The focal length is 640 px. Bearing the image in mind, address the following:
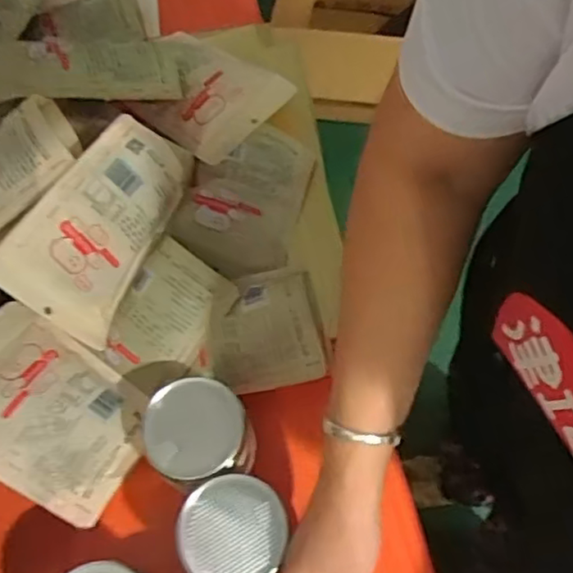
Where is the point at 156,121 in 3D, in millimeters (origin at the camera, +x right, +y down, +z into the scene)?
(-140, -178, 691)

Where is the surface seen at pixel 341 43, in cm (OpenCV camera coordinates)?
(12.4, -54.8, 143.1)

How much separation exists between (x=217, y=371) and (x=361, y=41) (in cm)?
111.1

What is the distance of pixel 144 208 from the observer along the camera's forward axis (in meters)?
0.587

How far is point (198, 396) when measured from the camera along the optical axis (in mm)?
517

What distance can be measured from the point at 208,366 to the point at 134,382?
0.072 metres

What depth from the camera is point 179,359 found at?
23.19 inches

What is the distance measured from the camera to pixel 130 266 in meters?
0.602

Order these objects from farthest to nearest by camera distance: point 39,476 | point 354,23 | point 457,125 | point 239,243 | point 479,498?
point 354,23 > point 479,498 > point 239,243 > point 39,476 > point 457,125

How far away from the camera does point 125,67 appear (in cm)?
64.0

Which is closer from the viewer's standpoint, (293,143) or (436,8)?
(436,8)

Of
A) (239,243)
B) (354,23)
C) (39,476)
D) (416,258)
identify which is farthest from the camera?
(354,23)

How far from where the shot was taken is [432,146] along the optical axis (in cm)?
35.2

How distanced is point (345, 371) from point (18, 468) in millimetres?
291

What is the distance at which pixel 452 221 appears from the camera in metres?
0.377

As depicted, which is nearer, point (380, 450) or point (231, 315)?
point (380, 450)

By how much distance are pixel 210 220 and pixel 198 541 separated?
311 millimetres

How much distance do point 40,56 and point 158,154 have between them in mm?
171

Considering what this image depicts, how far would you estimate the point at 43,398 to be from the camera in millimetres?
534

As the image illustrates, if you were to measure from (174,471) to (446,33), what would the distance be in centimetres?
36.9

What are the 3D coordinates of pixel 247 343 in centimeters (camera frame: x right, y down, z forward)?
(-3.4, 5.1, 57.1)

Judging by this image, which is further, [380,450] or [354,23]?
[354,23]

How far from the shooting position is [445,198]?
1.211ft
